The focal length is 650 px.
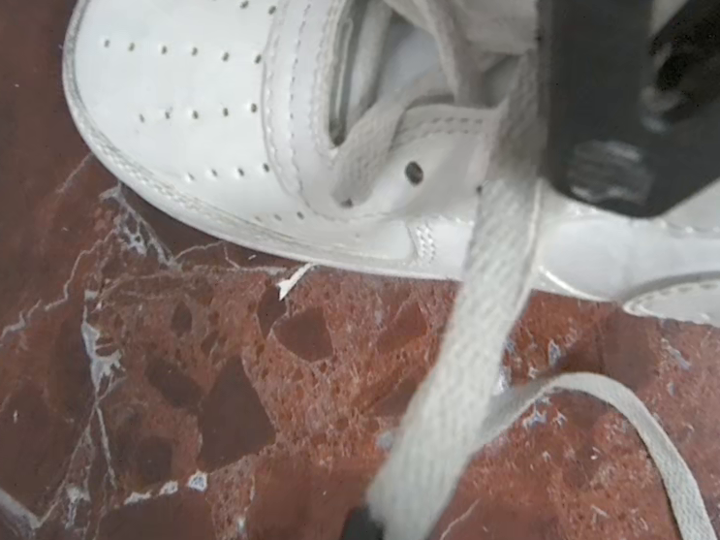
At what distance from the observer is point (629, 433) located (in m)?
0.18

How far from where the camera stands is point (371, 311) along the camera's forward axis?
19.4cm

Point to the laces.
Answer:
(479, 317)

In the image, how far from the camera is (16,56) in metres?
0.20

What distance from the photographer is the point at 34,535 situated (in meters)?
0.22

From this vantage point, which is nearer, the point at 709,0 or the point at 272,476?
the point at 709,0

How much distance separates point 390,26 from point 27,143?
0.14m

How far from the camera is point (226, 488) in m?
0.21

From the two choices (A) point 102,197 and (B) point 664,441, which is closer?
(B) point 664,441

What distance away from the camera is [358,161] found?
0.12 m

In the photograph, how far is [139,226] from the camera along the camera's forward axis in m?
0.20

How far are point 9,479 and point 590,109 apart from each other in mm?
219

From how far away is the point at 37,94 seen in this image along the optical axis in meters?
0.20

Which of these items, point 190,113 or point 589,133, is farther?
point 190,113

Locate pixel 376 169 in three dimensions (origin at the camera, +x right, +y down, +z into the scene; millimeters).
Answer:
(3, -17, 115)

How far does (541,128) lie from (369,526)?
0.05 m

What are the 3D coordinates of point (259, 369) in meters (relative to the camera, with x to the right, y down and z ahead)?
(-0.030, 0.026, 0.202)
